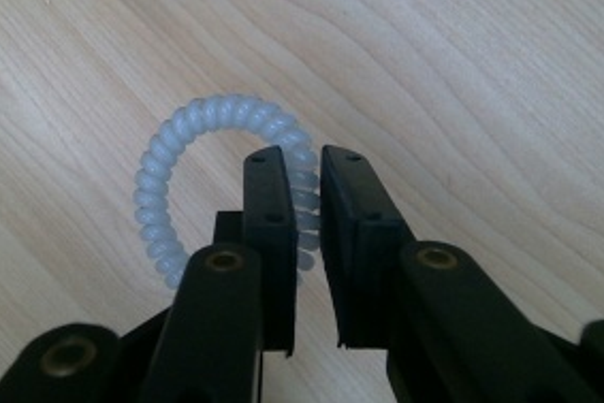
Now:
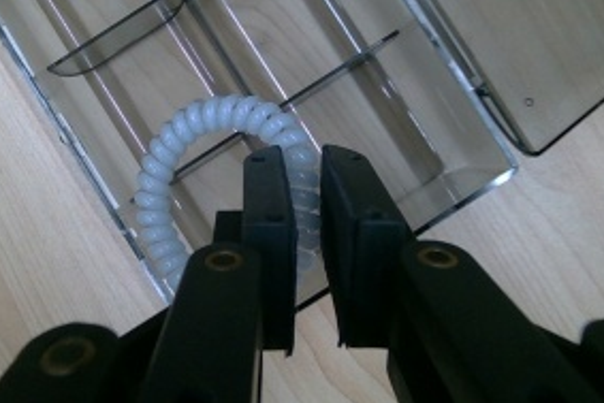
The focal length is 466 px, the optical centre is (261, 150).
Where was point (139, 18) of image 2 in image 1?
out of view
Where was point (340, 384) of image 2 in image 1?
[302, 3]
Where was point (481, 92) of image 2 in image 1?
out of view
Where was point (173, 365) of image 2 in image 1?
on the gripper
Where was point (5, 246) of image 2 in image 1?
out of view
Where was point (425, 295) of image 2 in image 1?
on the gripper
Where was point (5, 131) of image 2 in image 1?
out of view
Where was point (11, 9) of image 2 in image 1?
out of view
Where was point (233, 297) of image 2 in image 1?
on the gripper
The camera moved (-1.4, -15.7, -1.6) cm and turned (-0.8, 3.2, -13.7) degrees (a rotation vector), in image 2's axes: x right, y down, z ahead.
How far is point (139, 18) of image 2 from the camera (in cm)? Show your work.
In image 1: out of view, so can't triangulate
Depth ≈ 17.5 cm
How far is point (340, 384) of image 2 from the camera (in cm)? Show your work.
In image 1: (302, 3)
Lens distortion: small
Corrected for the turn = (302, 3) rotated by (0.8, -3.2, 13.7) degrees = (311, 8)
Parallax in y = 8 − 384 = -376 px
Pixels from centre = 8 − 150 = -142 px
Depth = (focal length × move down − pixels from centre × move ahead) / parallax = (466 × (-15.7) − (-142) × (-1.6)) / (-376) = (-7316.2 − 227.2) / (-376) = -7543.4 / (-376) = 20.1 cm
